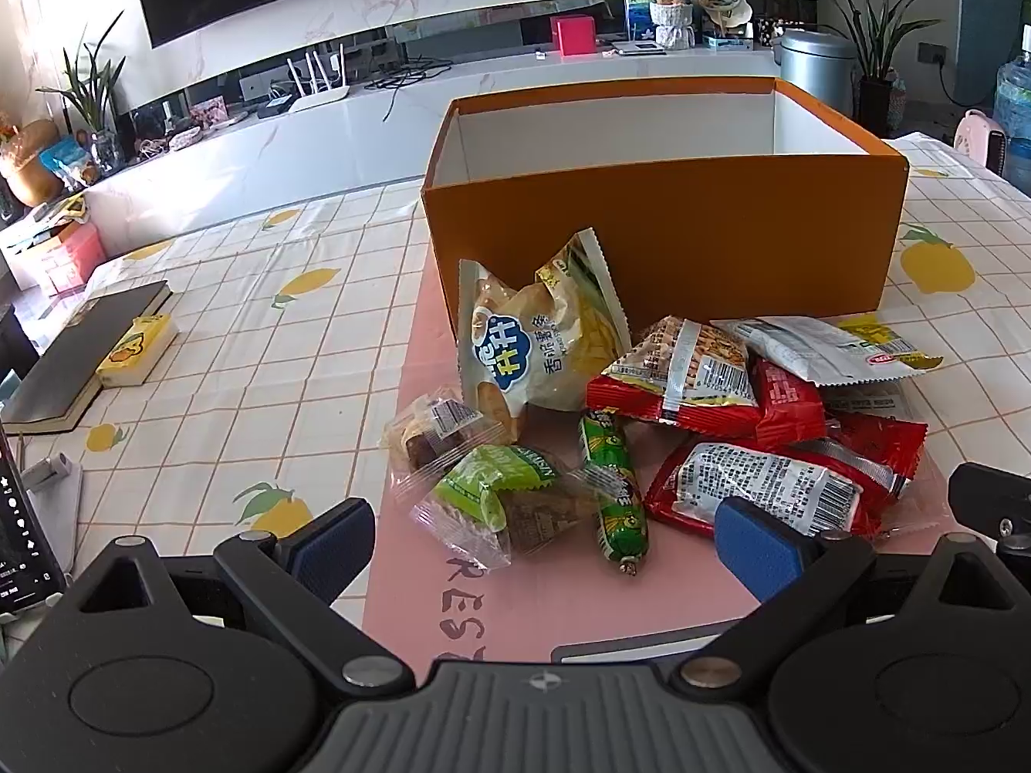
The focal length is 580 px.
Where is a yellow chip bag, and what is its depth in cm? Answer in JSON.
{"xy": [535, 344], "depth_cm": 28.0}
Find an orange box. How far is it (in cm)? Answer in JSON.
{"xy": [728, 198], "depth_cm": 30.0}
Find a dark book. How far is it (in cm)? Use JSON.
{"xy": [59, 389], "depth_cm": 37.2}
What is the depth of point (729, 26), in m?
1.63
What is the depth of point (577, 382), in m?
0.28
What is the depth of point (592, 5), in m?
1.68
